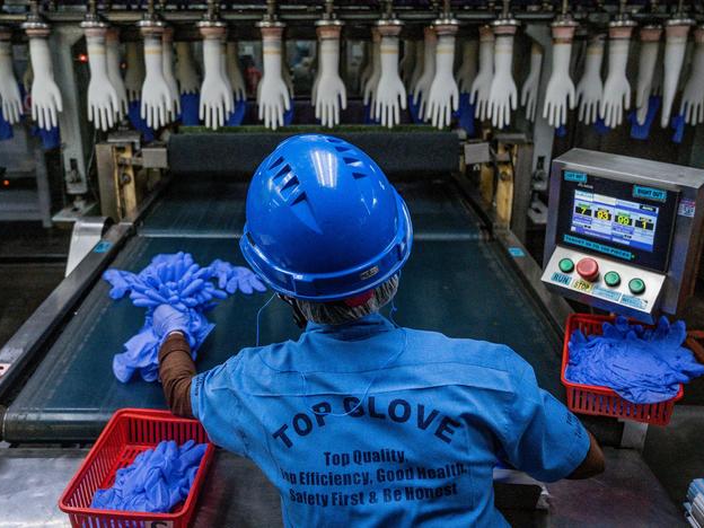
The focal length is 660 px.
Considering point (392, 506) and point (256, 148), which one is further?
point (256, 148)

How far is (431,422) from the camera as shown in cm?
83

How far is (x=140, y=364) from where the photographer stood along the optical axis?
142cm

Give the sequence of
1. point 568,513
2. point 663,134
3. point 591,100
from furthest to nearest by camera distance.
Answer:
point 663,134 → point 591,100 → point 568,513

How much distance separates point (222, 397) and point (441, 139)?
5.95ft

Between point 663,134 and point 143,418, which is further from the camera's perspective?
point 663,134

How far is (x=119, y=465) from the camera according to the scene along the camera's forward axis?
129 centimetres

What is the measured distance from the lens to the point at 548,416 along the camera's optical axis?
3.00ft

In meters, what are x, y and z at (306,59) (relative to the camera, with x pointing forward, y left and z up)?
(3.80, 0.26, 1.17)

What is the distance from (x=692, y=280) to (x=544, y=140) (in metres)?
1.25

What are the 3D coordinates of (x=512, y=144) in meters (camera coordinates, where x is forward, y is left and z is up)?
(2.52, -0.62, 0.46)

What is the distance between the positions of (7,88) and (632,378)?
7.13 feet

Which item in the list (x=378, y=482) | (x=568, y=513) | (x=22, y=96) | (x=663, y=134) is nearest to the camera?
(x=378, y=482)

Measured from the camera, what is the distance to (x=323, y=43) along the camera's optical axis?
2.18m

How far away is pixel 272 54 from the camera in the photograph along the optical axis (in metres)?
2.17

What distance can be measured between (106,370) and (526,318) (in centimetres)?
107

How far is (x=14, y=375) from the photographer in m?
1.48

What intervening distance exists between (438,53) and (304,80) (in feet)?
5.27

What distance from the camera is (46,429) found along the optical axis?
1354 mm

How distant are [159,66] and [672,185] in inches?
65.1

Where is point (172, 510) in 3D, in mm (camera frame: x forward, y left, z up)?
(1145, 309, -424)

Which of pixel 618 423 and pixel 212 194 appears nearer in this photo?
pixel 618 423

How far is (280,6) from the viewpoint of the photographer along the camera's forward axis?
7.78ft
